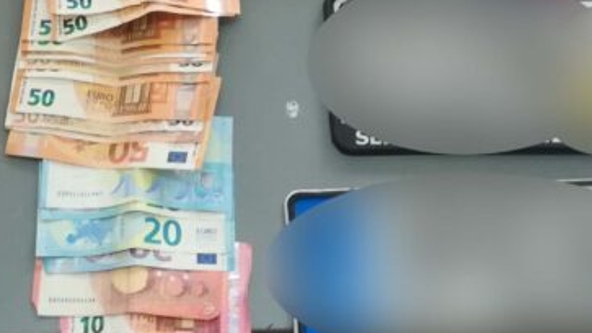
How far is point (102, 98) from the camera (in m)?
0.90
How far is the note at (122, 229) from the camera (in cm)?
84.4
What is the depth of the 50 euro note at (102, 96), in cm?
90.5
